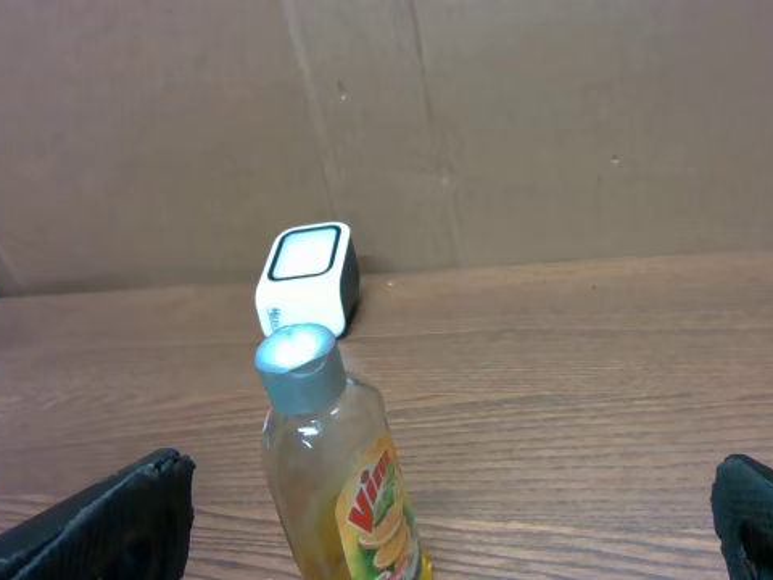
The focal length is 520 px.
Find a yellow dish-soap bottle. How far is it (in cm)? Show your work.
Location: (342, 498)
Endpoints: (267, 480), (392, 442)
Size in the image = sqrt((392 - 267)**2 + (480 - 442)**2) = 131 px
True size ~ 5.3 cm
Depth = focal length * true size / size in the image = 520 * 5.3 / 131 = 21.0 cm
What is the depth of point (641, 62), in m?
0.517
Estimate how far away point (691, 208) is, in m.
0.574
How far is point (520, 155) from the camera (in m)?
0.584
